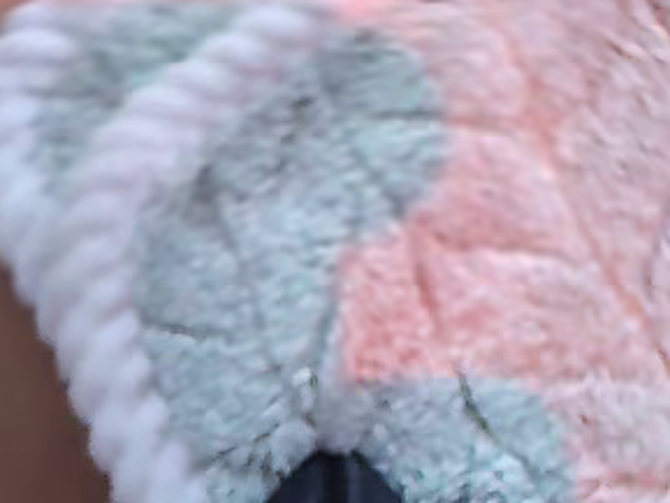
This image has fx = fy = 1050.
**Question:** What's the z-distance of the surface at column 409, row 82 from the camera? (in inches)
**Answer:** 6 in

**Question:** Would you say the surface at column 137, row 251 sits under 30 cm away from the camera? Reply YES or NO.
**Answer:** YES

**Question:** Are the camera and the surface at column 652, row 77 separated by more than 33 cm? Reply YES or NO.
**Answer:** NO

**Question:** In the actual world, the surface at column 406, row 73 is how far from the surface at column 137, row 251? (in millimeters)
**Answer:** 43 mm

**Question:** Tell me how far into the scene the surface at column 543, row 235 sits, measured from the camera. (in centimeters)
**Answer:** 14 cm

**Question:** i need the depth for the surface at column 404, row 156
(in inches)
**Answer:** 5 in

